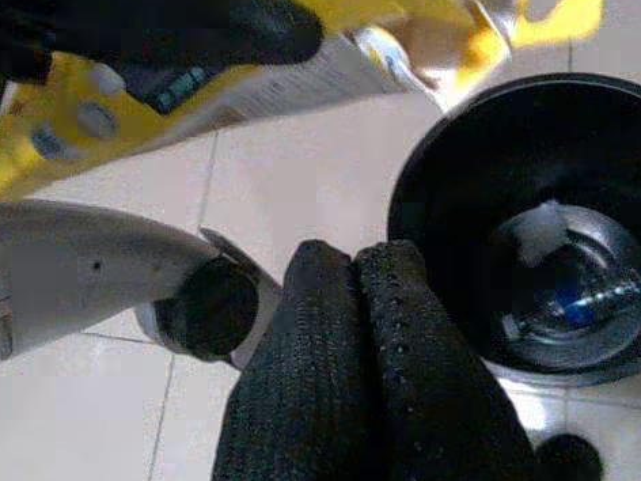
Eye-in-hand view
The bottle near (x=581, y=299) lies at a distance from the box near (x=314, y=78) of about 54.1 centimeters.
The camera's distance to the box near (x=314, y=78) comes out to 16.1 centimeters.
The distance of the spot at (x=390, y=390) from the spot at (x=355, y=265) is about 3.0 centimeters.
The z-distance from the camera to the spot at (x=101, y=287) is 29.8 centimeters.
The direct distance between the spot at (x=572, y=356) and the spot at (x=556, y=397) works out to 5.2 centimeters.
